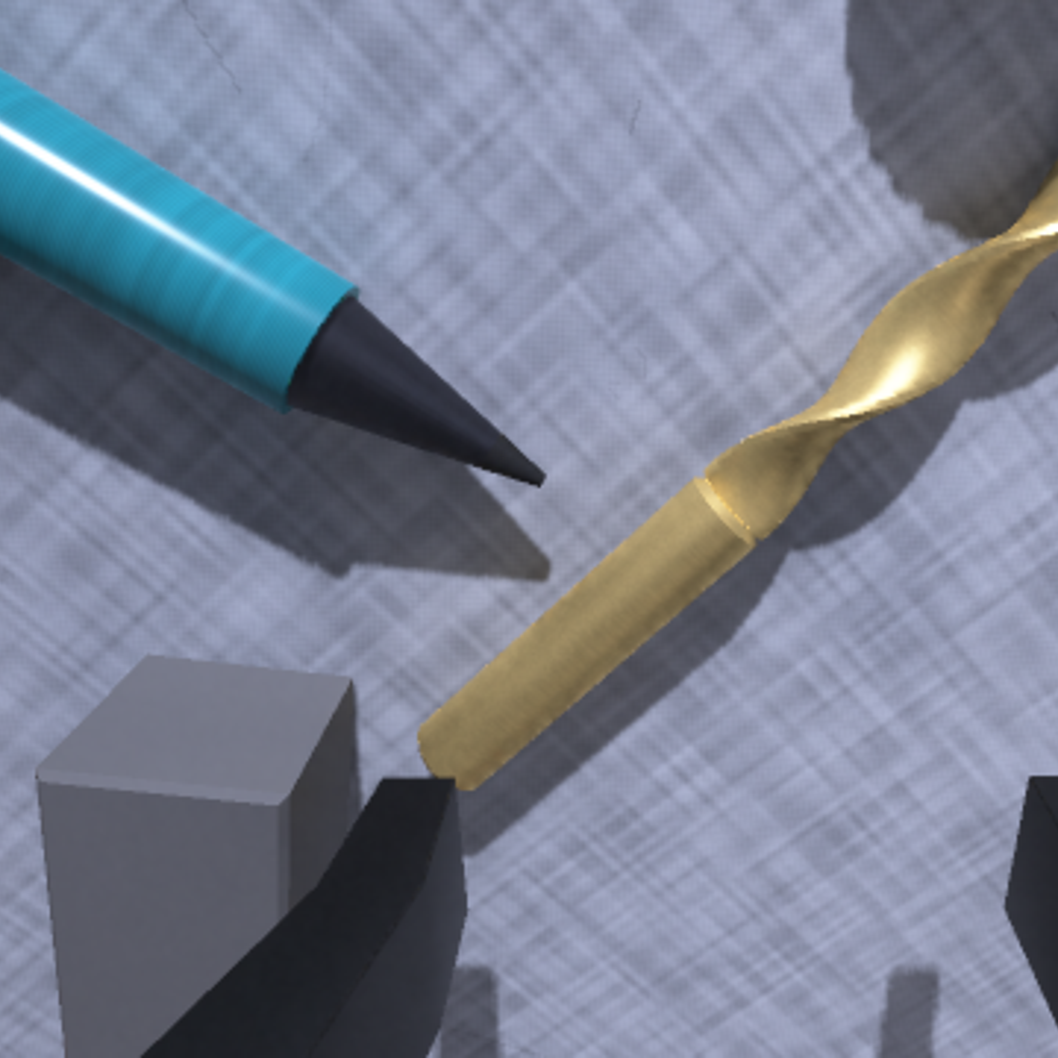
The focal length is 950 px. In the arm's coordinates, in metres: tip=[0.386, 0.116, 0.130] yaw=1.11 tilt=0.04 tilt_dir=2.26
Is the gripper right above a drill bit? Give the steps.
Drill bit: at (789, 454)
Where the gripper would land: (716, 700)
Offset right in the picture ≈ 0.007 m
Offset up in the picture ≈ 0.038 m
Picture right, in the arm's axes = (cos(yaw), sin(yaw)) = (cos(1.11), sin(1.11)) = (0.445, 0.896)
Picture up, in the arm's axes = (-sin(yaw), cos(yaw)) = (-0.896, 0.445)
Move = offset right × picture right + offset up × picture up = 0.007 × (0.445, 0.896) + 0.038 × (-0.896, 0.445) = (-0.031, 0.023) m
New position = tip + move = (0.386, 0.116) + (-0.031, 0.023) = (0.355, 0.139) m
Length of the move = √((-0.031)² + 0.023²) = 0.039 m
Lined up (within 0.02 m)? 0.039 ≥ 0.02, so no
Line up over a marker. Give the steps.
Marker: at (89, 216)
Where the gripper would land: (716, 700)
Offset right in the picture ≈ -0.065 m
Offset up in the picture ≈ 0.066 m
Picture right, in the arm's axes = (cos(yaw), sin(yaw)) = (cos(1.11), sin(1.11)) = (0.445, 0.896)
Picture up, in the arm's axes = (-sin(yaw), cos(yaw)) = (-0.896, 0.445)
Move = offset right × picture right + offset up × picture up = -0.065 × (0.445, 0.896) + 0.066 × (-0.896, 0.445) = (-0.088, -0.029) m
New position = tip + move = (0.386, 0.116) + (-0.088, -0.029) = (0.298, 0.087) m
Length of the move = √((-0.088)² + (-0.029)²) = 0.093 m
Lined up before moving (within 0.02 m)? 0.093 ≥ 0.02, so no
